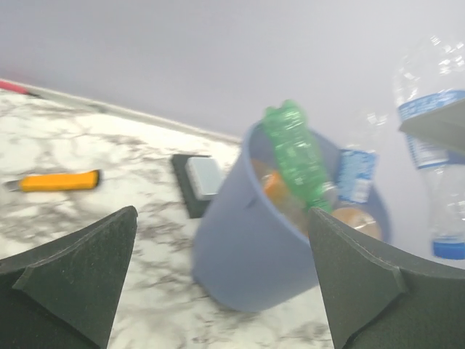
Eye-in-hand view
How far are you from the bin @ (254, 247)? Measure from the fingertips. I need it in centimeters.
20.6
